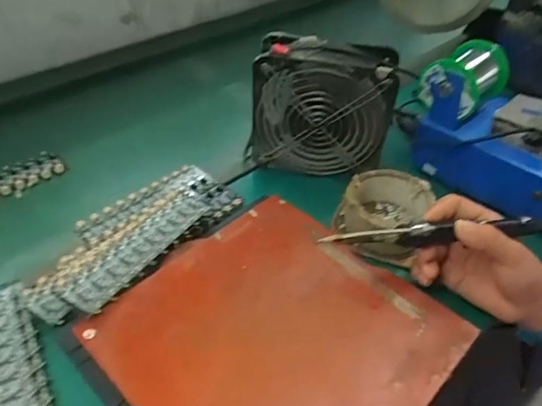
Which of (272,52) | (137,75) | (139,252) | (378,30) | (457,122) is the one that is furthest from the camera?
(378,30)

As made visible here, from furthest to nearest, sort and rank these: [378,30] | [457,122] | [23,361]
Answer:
[378,30]
[457,122]
[23,361]

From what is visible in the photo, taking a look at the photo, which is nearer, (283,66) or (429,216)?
(429,216)

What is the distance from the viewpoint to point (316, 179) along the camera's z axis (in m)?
0.55

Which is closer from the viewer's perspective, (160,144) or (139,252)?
(139,252)

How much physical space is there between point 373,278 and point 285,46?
24.2cm

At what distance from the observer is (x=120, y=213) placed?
18.54 inches

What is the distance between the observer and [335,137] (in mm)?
512

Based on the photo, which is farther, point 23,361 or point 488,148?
point 488,148

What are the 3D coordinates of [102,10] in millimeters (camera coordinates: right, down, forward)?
(-332, -380, 907)

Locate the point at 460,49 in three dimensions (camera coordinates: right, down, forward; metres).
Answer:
(0.217, -0.176, 0.527)

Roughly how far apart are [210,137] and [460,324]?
528 millimetres

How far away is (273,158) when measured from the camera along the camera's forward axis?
0.55 metres

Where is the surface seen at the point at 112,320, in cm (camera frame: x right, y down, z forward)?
(-12.5, 9.2, 36.2)

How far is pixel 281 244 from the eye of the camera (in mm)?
430

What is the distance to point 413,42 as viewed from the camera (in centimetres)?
108.6

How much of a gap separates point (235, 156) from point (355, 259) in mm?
440

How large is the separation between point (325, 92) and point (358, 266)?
0.613ft

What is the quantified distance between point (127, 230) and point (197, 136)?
0.38m

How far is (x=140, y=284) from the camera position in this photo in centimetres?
38.5

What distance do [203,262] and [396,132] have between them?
0.991 ft

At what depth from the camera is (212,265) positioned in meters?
0.41

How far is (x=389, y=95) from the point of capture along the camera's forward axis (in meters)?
0.47
